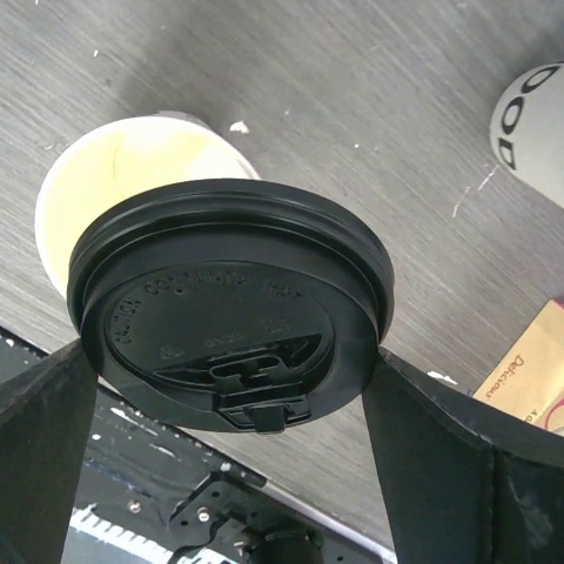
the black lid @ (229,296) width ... 3 inches
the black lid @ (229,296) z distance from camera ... 5 inches
